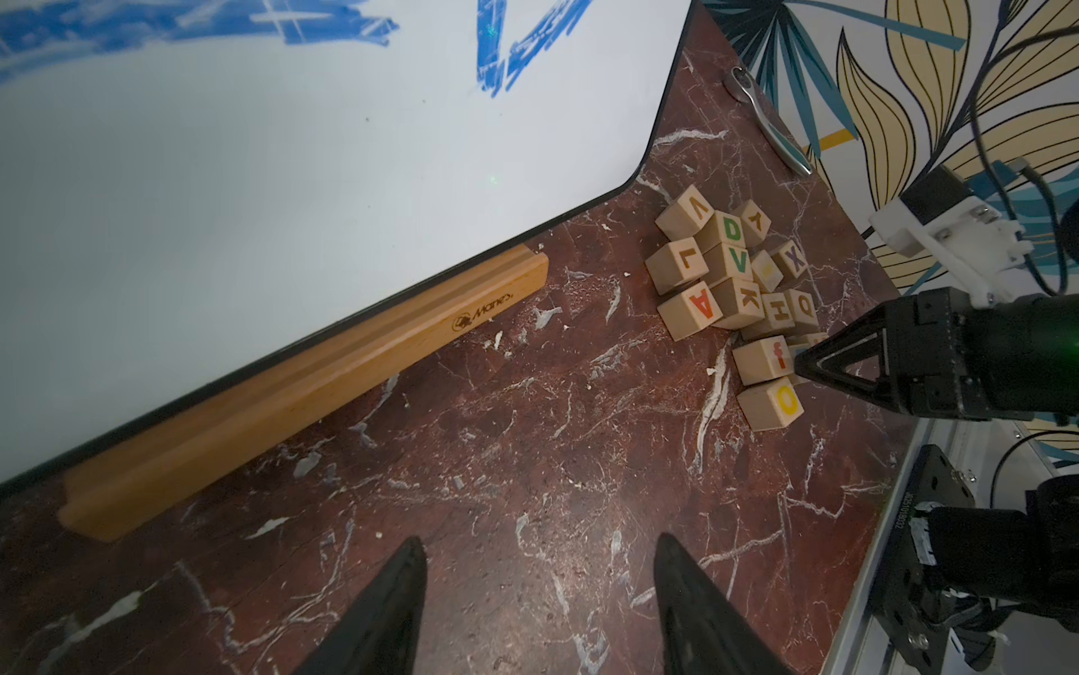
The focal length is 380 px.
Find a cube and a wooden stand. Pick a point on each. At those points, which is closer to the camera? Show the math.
Cube: pixel (687, 214), depth ≈ 31.0 cm
Wooden stand: pixel (163, 465), depth ≈ 12.1 cm
Depths: 12.1 < 31.0
Closer to the camera: wooden stand
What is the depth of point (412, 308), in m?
0.168
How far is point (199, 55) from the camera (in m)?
0.087
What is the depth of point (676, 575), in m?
0.079
